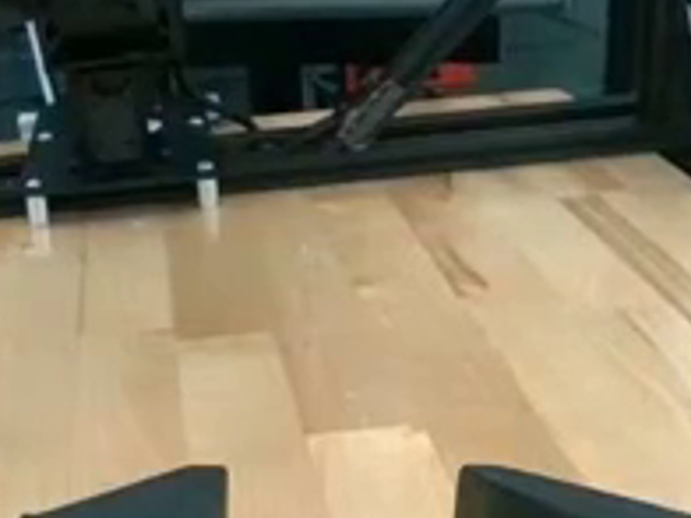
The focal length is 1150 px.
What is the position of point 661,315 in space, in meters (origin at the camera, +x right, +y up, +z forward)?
(0.153, -0.028, 0.574)

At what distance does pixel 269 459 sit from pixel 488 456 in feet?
0.282

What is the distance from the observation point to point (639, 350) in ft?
1.761

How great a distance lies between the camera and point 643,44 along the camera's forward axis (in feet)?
2.624

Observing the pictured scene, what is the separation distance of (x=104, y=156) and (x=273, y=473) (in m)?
0.339

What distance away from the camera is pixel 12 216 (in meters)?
0.740

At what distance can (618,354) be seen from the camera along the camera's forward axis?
0.533 meters

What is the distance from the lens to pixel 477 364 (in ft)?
1.733

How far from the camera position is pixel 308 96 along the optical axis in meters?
1.028

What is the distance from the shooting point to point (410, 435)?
470mm

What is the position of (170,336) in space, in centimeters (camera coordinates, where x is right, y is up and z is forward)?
(-8.9, -3.9, 56.8)

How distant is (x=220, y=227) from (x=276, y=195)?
0.071m

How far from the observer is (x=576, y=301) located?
1.940 feet

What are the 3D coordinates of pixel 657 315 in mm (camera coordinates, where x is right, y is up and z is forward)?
(151, -28, 574)

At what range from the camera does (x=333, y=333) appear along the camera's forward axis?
0.562 m

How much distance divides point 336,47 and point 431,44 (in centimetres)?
23.7
